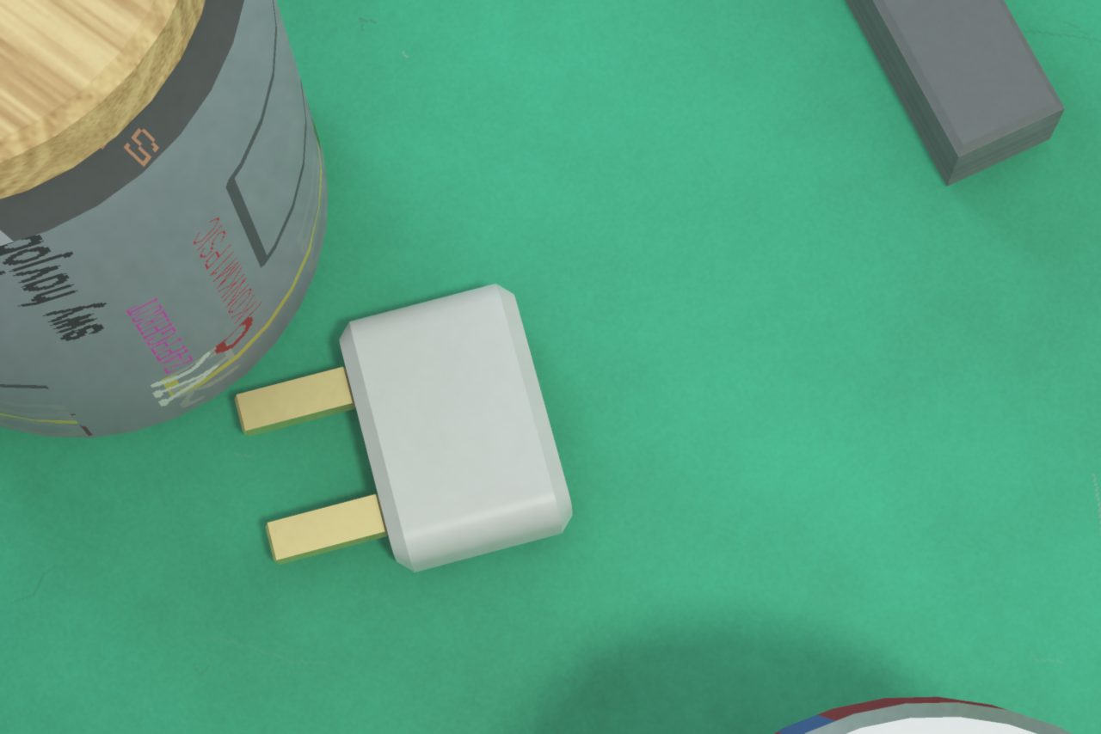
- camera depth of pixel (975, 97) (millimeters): 414
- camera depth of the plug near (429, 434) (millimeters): 402
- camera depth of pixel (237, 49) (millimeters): 328
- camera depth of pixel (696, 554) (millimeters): 412
